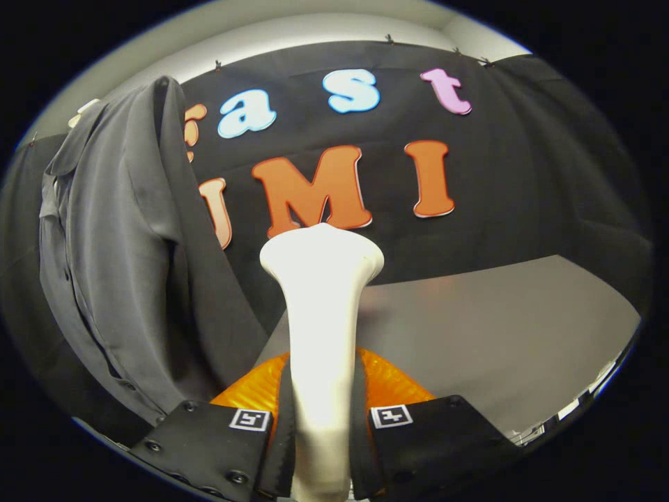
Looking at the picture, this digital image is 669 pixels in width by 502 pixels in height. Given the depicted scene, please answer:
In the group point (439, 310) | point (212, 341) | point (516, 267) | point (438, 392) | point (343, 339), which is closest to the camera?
point (343, 339)

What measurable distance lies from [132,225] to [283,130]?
0.76 metres

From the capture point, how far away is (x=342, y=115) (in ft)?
2.28

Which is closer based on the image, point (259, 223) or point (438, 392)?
point (438, 392)

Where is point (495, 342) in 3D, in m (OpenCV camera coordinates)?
(0.187, 0.117, 0.194)

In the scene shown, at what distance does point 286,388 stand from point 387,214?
2.567 feet

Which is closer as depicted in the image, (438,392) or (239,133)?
(438,392)

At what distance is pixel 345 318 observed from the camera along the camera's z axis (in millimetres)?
125

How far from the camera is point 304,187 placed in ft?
2.55

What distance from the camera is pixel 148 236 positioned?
0.428ft

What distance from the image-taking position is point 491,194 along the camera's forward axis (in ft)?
2.48

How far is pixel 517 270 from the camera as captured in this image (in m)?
0.35

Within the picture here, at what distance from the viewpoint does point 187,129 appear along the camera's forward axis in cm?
70.7

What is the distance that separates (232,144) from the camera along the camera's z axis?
0.73m

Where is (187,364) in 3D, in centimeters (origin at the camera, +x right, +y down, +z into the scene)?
(-14.1, 12.5, 15.9)

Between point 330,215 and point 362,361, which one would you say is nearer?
point 362,361

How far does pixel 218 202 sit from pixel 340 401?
0.90 meters

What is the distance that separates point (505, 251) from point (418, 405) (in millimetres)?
1062

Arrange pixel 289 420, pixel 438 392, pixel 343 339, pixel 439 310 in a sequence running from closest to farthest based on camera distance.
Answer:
pixel 289 420 → pixel 343 339 → pixel 438 392 → pixel 439 310

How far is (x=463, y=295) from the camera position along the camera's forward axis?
1.014ft

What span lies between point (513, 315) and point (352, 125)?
799mm

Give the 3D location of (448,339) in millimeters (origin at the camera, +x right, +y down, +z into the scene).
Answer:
(134, 116, 223)

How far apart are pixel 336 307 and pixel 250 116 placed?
915mm
